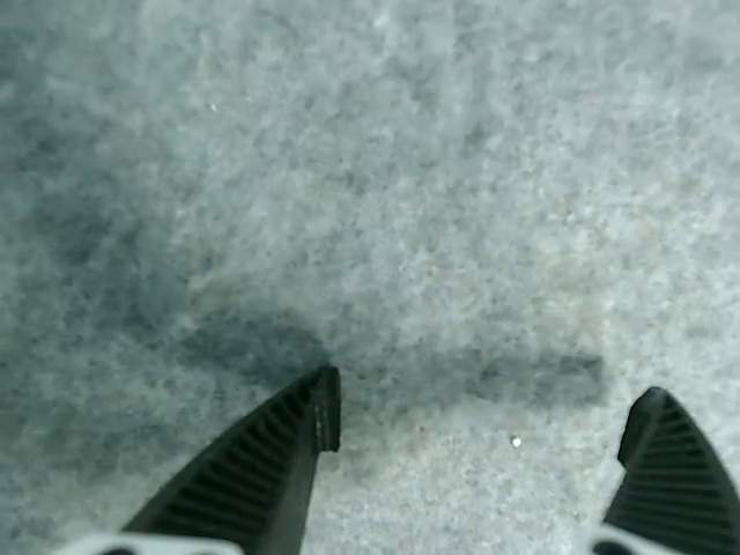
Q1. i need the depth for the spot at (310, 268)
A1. approx. 12 cm

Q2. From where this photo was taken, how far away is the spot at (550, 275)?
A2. approx. 12 cm

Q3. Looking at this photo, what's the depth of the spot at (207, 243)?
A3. approx. 12 cm

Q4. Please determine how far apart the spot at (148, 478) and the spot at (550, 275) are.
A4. approx. 11 cm

